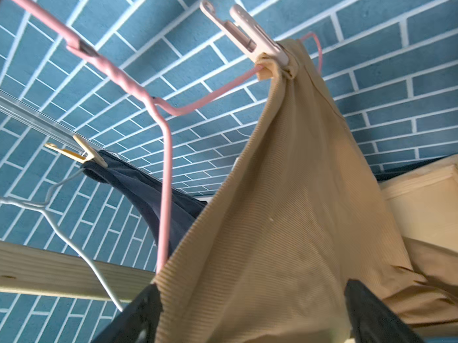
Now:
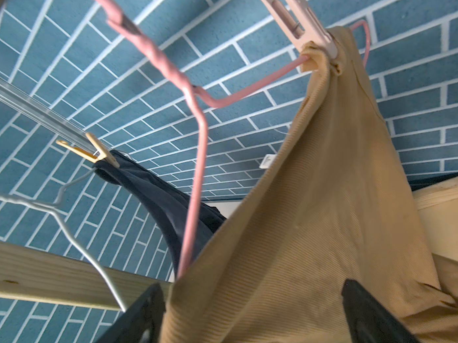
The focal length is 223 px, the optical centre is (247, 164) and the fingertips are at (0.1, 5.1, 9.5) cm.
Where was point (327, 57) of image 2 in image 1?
[279, 64]
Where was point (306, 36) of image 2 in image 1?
[258, 49]
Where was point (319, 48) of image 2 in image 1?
[271, 57]
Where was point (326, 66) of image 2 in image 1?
[278, 73]
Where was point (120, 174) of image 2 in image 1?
[108, 174]
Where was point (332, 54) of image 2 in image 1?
[283, 61]
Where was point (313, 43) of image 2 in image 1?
[265, 54]
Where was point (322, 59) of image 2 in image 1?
[274, 67]
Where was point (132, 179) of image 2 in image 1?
[120, 178]
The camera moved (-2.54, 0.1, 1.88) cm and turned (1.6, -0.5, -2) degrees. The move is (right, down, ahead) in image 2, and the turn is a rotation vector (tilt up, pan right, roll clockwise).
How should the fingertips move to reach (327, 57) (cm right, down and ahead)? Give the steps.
Match in image 1: (279, 64)
Lens distortion: small
Corrected for the turn = (279, 64) rotated by (-1.6, 0.5, 2) degrees = (284, 72)
Parallax in x = 284 - 327 = -43 px
Pixels from centre = 284 - 247 = 37 px
Depth = (focal length · move right - pixels from centre · move ahead) / parallax = (223 · (-2.54) - 37 · 1.88) / (-43) = (-566.42 - 69.56) / (-43) = -635.98 / (-43) = 14.8 cm
Right of the camera ≈ 5.3 cm
Down from the camera ≈ -6.7 cm
From the fingertips = (right, down, depth) - fingertips = (5.3, -6.7, 14.8) - (0.1, 5.1, 9.5) = (5.2, -11.8, 5.3) cm
Between the fingers? no
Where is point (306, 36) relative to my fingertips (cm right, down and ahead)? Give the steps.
Match in image 1: (258, 49)
Lens distortion: small
Corrected for the turn = (258, 49) rotated by (-1.6, 0.5, 2) degrees = (264, 57)
Parallax in x = 264 - 306 = -42 px
Pixels from centre = 264 - 247 = 17 px
Depth = (focal length · move right - pixels from centre · move ahead) / parallax = (223 · (-2.54) - 17 · 1.88) / (-42) = (-566.42 - 31.96) / (-42) = -598.38 / (-42) = 14.2 cm
Right of the camera ≈ 3.7 cm
Down from the camera ≈ -7.6 cm
From the fingertips = (right, down, depth) - fingertips = (3.7, -7.6, 14.2) - (0.1, 5.1, 9.5) = (3.6, -12.7, 4.7) cm
Between the fingers? no
